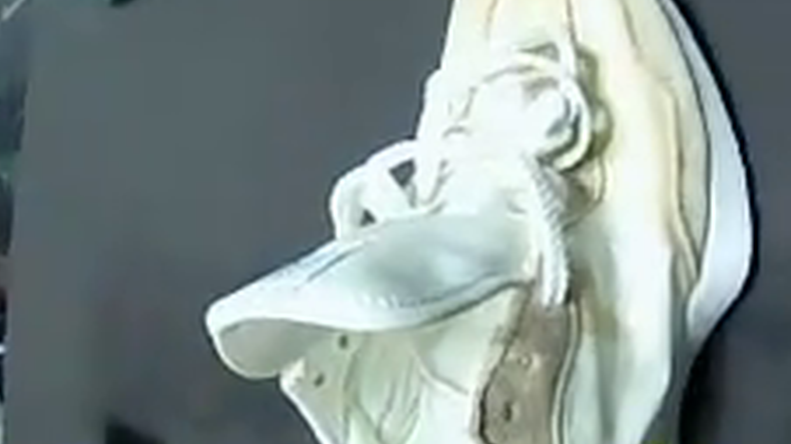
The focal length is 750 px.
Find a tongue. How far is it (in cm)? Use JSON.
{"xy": [400, 274], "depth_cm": 16.3}
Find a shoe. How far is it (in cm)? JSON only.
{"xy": [519, 291], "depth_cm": 18.3}
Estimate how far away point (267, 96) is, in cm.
45.7
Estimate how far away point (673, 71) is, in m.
0.216
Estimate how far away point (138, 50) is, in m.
0.619
